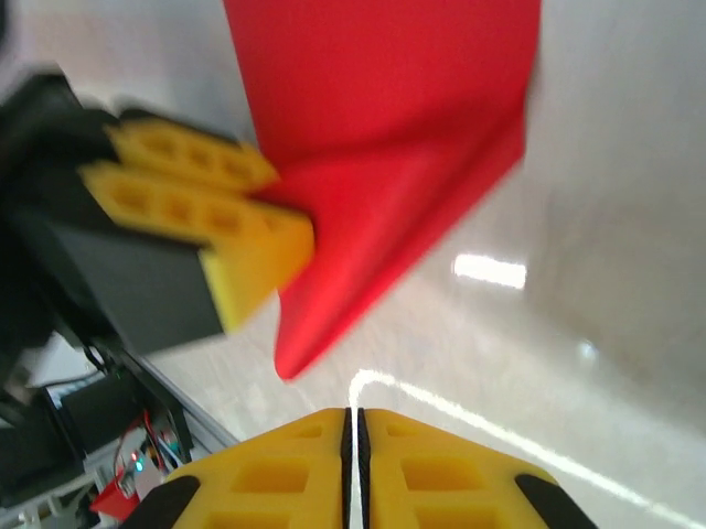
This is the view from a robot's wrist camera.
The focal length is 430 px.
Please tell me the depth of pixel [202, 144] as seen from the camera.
about 13.8 cm
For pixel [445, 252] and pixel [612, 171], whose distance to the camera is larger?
pixel [445, 252]
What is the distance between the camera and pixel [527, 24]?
about 8.0 cm
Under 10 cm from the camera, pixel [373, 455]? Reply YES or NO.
YES
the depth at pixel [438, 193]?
about 10.2 cm
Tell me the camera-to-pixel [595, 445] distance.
about 10.1 cm
